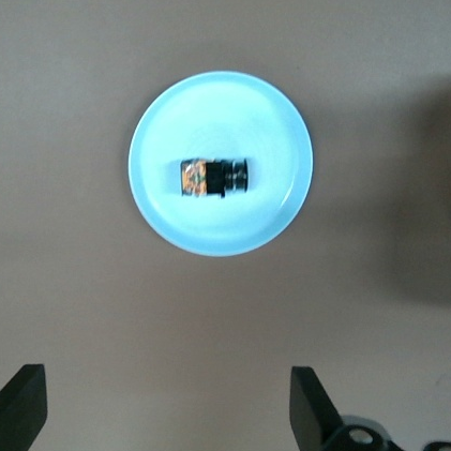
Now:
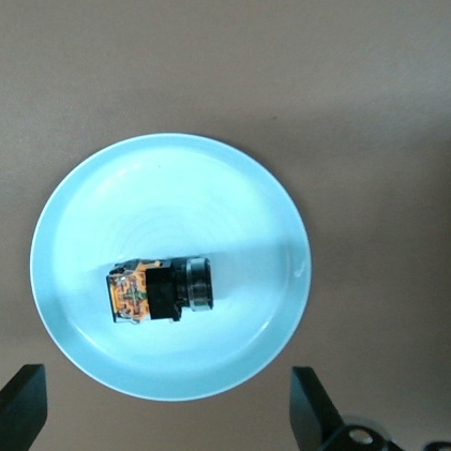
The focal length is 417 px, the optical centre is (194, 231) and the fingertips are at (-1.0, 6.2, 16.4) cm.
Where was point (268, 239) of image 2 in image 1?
[286, 150]
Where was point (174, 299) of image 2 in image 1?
[223, 183]
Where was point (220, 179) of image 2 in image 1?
[258, 106]
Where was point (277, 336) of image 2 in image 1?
[285, 218]
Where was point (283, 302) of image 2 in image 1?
[291, 194]
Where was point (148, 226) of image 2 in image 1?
[207, 135]
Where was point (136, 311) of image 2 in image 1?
[197, 189]
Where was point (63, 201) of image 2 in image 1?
[152, 114]
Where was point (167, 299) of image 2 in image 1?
[219, 182]
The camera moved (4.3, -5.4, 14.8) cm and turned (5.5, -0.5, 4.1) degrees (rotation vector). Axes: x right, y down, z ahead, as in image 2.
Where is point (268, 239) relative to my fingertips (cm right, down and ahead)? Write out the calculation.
Match in image 1: (286, 150)
Lens distortion: small
Corrected for the turn = (286, 150) rotated by (-5.5, 0.5, -4.1) degrees = (284, 184)
Disparity in y = 184 - 239 = -55 px
Pixels from centre = 184 - 231 = -47 px
Depth = (focal length × move down - pixels from centre × move ahead) / disparity = (417 × (-5.4) - (-47) × 14.8) / (-55) = (-2251.8 - (-695.6)) / (-55) = -1556.2 / (-55) = 28.3 cm
Right of the camera = (x - centre x) × depth / focal length = (268 - 194) × 28.3 / 417 = 5.0 cm
Down from the camera = (y - centre y) × depth / focal length = (239 - 231) × 28.3 / 417 = 0.5 cm
From the fingertips = (right, down, depth) - fingertips = (5.0, 0.5, 28.3) - (-1.0, 6.2, 16.4) = (6.0, -5.7, 11.9) cm
Between the fingers? no
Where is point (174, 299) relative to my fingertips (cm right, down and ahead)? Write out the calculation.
Match in image 1: (223, 183)
Lens distortion: small
Corrected for the turn = (223, 183) rotated by (-5.5, 0.5, -4.1) degrees = (224, 221)
Disparity in y = 221 - 299 = -78 px
Pixels from centre = 221 - 231 = -10 px
Depth = (focal length × move down - pixels from centre × move ahead) / disparity = (417 × (-5.4) - (-10) × 14.8) / (-78) = (-2251.8 - (-148)) / (-78) = -2103.8 / (-78) = 27.0 cm
Right of the camera = (x - centre x) × depth / focal length = (174 - 194) × 27.0 / 417 = -1.3 cm
Down from the camera = (y - centre y) × depth / focal length = (299 - 231) × 27.0 / 417 = 4.4 cm
From the fingertips = (right, down, depth) - fingertips = (-1.3, 4.4, 27.0) - (-1.0, 6.2, 16.4) = (-0.3, -1.8, 10.6) cm
Between the fingers? no
